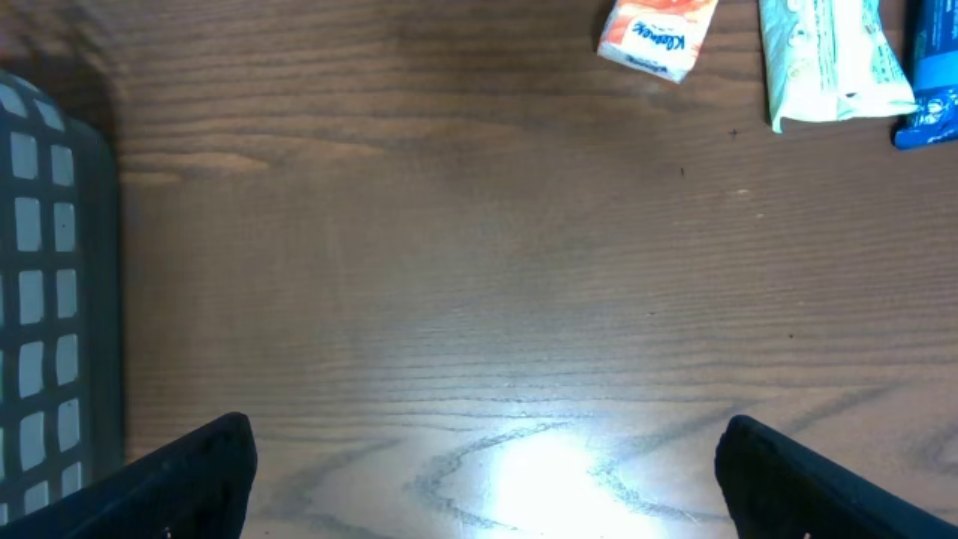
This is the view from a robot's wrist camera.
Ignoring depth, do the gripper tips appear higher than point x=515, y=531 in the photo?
yes
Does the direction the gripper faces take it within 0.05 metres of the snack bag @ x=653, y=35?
no
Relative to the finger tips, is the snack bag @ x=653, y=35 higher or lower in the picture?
higher
